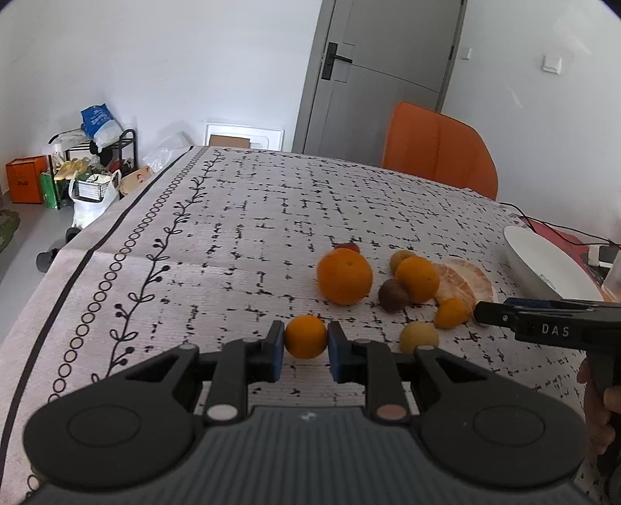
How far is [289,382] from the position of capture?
154 mm

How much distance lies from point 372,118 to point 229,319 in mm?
1715

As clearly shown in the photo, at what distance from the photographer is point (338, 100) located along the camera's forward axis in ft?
4.922

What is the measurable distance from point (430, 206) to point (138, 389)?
454mm

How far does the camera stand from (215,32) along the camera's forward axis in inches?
46.38

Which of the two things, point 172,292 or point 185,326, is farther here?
point 172,292

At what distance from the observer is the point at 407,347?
0.586ft

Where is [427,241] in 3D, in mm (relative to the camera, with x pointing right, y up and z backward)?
(143, 23, -326)

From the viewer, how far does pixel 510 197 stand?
103.5 centimetres

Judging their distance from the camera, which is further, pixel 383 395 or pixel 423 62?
pixel 423 62

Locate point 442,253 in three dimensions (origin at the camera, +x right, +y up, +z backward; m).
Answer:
(0.157, 0.007, -0.313)

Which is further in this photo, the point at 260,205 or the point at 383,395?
the point at 260,205

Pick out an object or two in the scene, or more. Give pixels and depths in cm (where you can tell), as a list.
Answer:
- yellow fruit [419,337]: 17.7 cm
- brown fruit [392,295]: 21.3 cm
- patterned tablecloth [241,233]: 25.9 cm
- cable [573,240]

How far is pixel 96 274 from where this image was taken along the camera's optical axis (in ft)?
0.594

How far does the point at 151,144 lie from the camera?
59.76 inches

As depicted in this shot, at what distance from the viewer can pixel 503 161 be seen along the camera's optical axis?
107.0 centimetres

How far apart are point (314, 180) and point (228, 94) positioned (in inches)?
54.63

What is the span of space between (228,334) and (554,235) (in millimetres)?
828
